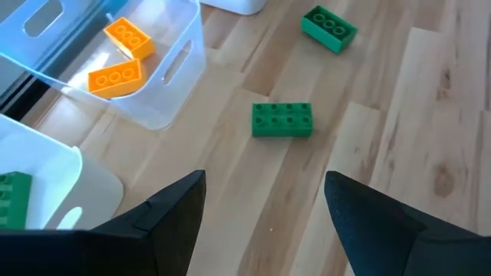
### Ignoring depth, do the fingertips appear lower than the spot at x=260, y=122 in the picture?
yes

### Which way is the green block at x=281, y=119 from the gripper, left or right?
right

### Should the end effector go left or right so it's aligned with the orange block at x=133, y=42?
left

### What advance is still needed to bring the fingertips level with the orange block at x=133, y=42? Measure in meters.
0.253 meters

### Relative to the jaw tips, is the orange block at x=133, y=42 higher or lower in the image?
higher

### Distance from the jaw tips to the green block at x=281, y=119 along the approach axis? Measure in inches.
6.2 inches

